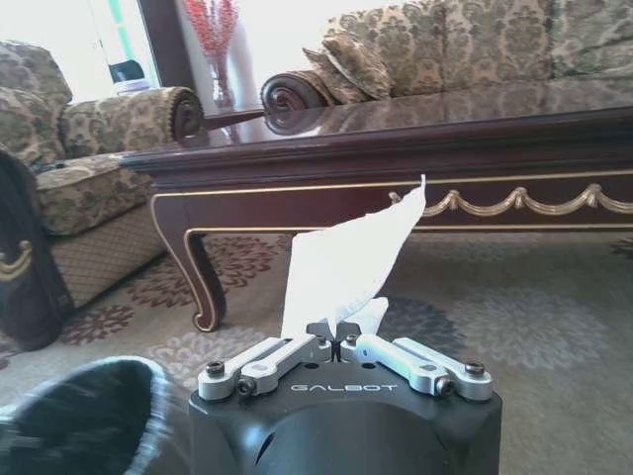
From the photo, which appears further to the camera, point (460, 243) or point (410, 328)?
point (460, 243)

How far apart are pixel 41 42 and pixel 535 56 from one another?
3.378 m

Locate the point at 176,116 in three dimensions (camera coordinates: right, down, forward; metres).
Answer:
(-0.566, -0.519, 1.614)

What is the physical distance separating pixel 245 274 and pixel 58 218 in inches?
23.85

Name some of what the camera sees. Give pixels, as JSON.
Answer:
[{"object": "paper", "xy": [346, 261]}]

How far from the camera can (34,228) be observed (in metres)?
1.096

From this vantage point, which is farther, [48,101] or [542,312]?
[48,101]

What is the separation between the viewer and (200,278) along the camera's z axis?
1.020 m

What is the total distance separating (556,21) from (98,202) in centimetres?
226.5

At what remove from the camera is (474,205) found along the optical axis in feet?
2.310

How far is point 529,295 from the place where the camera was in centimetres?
103.0

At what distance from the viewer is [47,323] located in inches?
44.65

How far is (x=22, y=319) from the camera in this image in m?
1.072

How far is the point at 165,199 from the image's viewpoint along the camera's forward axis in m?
0.938

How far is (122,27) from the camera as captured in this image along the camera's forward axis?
2698 mm

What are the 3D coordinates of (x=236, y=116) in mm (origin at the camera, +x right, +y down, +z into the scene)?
(-417, -691, 2152)

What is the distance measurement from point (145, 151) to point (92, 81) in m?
2.602

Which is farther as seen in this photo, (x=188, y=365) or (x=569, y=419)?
(x=188, y=365)
